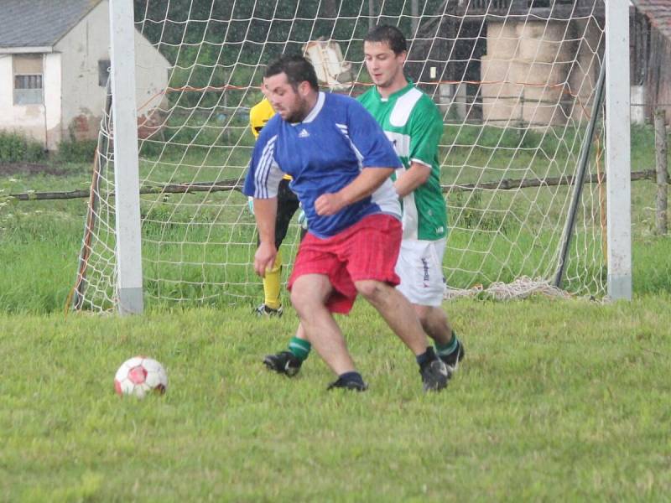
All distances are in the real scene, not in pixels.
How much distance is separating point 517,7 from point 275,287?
159 ft

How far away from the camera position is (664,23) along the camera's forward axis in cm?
6078

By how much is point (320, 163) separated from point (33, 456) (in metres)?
2.80

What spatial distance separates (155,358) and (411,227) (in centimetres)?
188

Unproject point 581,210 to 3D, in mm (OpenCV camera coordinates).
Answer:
(2909, -481, 27891)

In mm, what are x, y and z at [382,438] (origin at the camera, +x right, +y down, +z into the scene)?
(192, 771, 9711)

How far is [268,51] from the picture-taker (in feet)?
171

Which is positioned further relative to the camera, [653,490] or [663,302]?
[663,302]

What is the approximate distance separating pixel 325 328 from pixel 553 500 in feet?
12.0

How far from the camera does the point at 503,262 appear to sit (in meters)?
20.1

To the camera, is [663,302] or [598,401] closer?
[598,401]

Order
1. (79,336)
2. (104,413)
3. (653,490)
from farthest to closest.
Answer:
1. (79,336)
2. (104,413)
3. (653,490)

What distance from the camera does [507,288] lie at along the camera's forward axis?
1862 cm

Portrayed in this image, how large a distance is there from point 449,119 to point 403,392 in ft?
91.0

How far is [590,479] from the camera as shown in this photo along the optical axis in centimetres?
848

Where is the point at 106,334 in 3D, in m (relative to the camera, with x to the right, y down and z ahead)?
(-1.44, 0.52, 14.84)

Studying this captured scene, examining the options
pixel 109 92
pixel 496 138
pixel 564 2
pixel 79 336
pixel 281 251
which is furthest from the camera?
pixel 564 2

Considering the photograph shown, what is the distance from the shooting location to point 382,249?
11.5 meters

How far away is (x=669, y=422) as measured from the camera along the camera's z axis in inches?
403

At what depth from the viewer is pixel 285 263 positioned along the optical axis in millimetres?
20625

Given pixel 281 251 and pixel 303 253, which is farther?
pixel 281 251

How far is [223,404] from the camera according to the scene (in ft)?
36.6

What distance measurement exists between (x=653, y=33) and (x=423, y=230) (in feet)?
171
